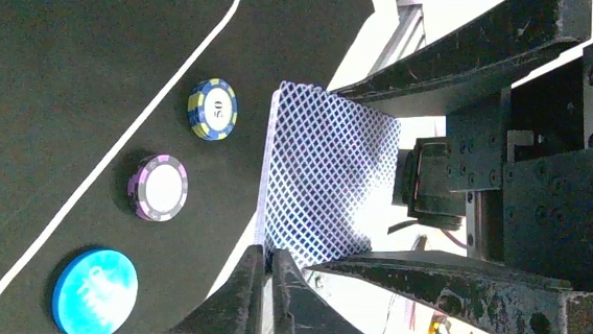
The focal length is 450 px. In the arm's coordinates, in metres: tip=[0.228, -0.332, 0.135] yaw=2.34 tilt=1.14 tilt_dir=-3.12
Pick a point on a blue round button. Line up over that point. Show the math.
Blue round button: pixel (96, 286)
Where the gripper would land: (50, 214)
Offset right in the picture ≈ 0.020 m
Offset up in the picture ≈ -0.042 m
Picture right, in the arm's axes = (cos(yaw), sin(yaw)) = (cos(2.34), sin(2.34)) = (-0.696, 0.718)
Picture up, in the arm's axes = (-sin(yaw), cos(yaw)) = (-0.718, -0.696)
Move = offset right · picture right + offset up · picture up = 0.020 · (-0.696, 0.718) + (-0.042) · (-0.718, -0.696) = (0.016, 0.044) m
Target = tip + move = (0.228, -0.332) + (0.016, 0.044) = (0.244, -0.288) m
Distance to move = √(0.016² + 0.044²) = 0.047 m
Already lined up (within 0.02 m)? 0.047 ≥ 0.02, so no
